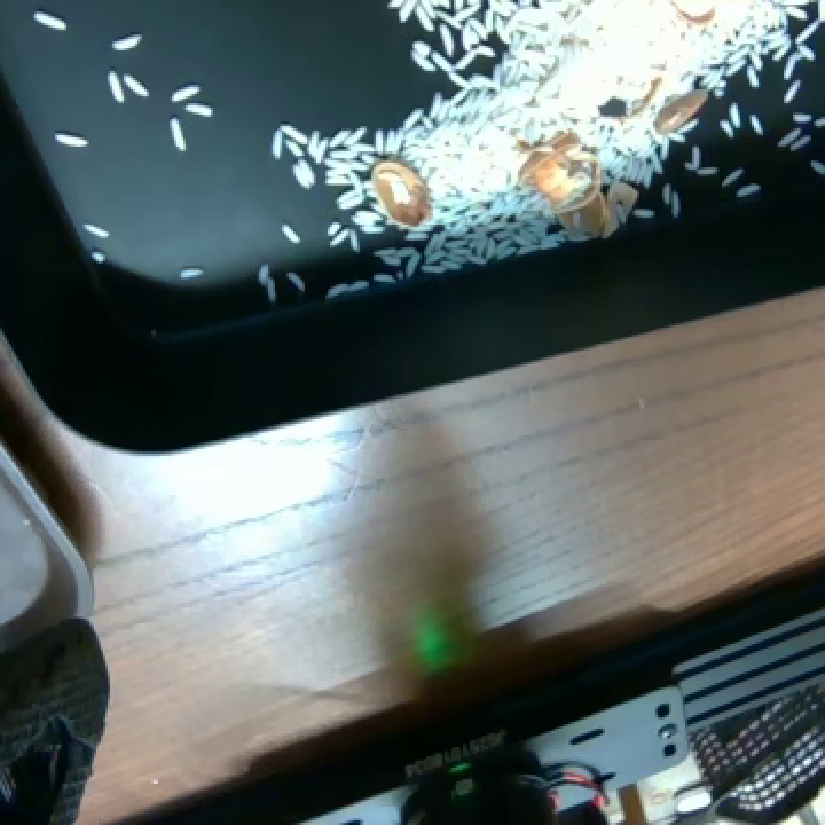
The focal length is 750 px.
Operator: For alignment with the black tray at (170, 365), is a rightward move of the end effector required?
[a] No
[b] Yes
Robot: [a] No
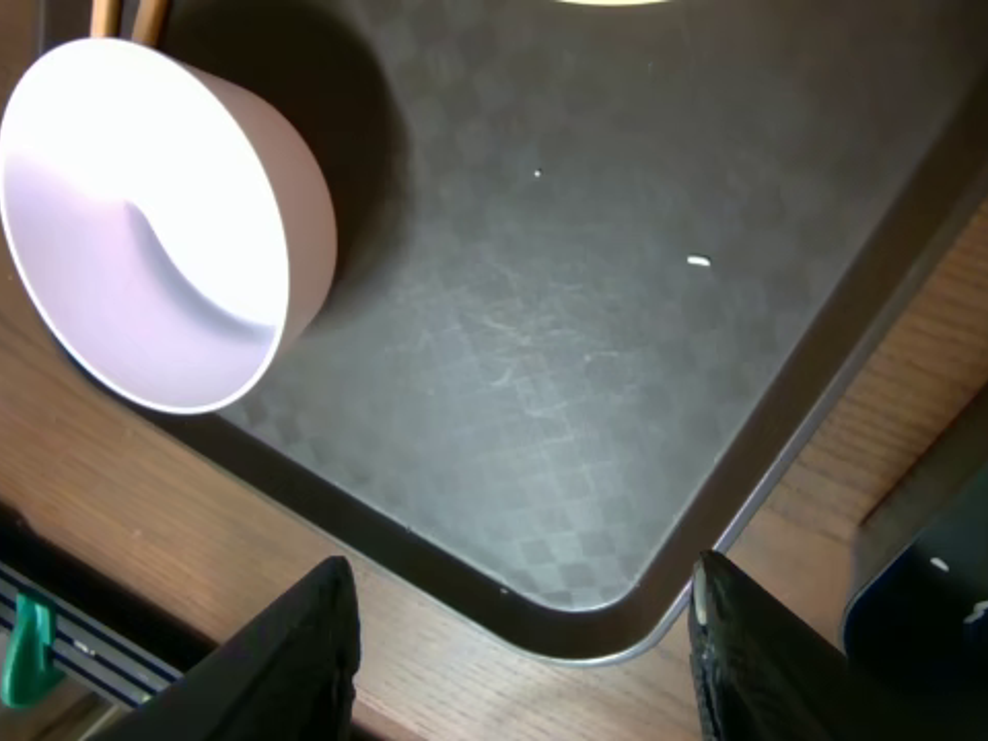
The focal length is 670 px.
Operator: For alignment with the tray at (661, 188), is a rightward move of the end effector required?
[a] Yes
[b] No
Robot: [a] Yes
